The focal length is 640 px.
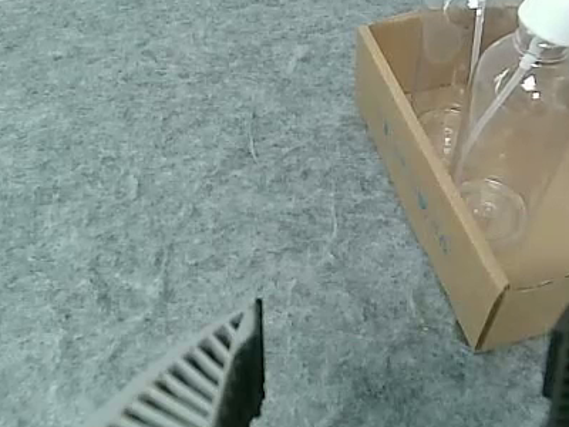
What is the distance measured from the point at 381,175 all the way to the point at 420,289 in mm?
62

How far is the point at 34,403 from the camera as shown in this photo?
0.840ft

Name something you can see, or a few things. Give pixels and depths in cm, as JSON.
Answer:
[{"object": "cardboard box", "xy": [430, 211], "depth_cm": 25.7}]

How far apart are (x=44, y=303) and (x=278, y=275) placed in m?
0.099

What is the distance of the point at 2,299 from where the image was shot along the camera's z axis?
0.284 m

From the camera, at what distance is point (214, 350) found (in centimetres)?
11.0

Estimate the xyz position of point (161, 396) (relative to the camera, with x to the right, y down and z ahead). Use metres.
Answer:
(-0.018, 0.028, 0.099)

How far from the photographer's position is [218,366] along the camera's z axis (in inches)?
4.18

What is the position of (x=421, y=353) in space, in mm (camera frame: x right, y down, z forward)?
(54, 55, 247)

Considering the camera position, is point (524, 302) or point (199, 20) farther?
point (199, 20)

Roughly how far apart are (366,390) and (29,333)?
0.459 feet

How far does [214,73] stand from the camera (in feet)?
1.152

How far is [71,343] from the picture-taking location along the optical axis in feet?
0.880

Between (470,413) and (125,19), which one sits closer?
(470,413)

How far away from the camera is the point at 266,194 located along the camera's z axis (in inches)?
11.75

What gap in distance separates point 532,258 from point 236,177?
141mm

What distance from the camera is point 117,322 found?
0.271 m
